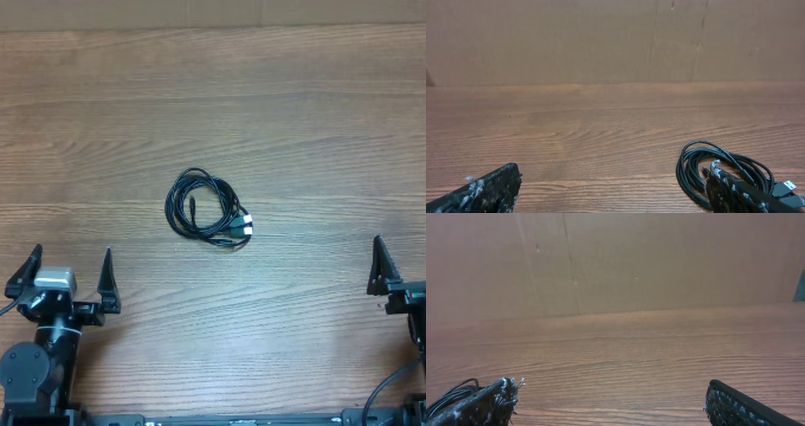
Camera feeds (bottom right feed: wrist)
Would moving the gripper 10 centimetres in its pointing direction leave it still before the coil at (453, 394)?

Yes

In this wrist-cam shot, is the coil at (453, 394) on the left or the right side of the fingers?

Left

